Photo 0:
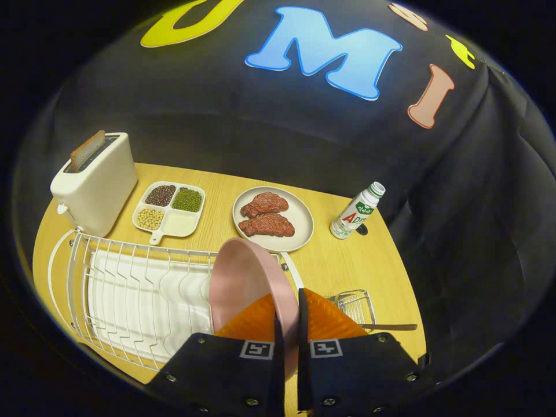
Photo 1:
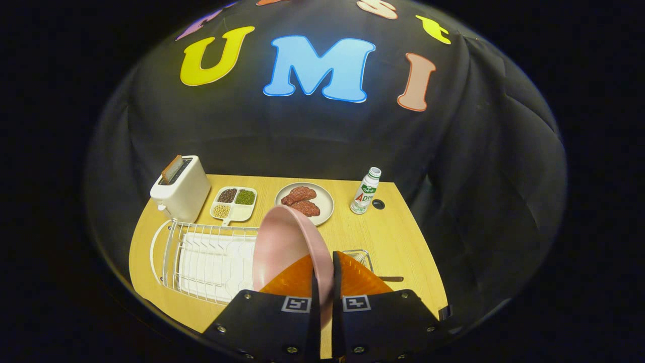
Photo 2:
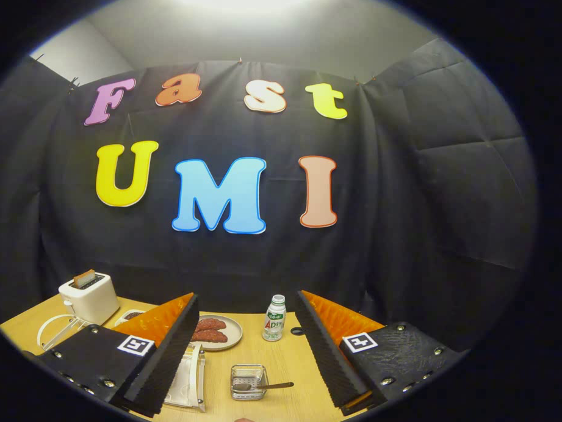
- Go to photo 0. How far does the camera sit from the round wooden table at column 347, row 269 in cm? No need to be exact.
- roughly 40 centimeters
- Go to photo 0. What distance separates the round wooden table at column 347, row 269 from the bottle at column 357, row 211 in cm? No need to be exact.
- roughly 16 centimeters
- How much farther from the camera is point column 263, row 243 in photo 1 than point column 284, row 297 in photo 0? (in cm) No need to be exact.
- 11 centimeters
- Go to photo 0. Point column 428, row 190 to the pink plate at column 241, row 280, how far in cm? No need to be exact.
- roughly 80 centimeters
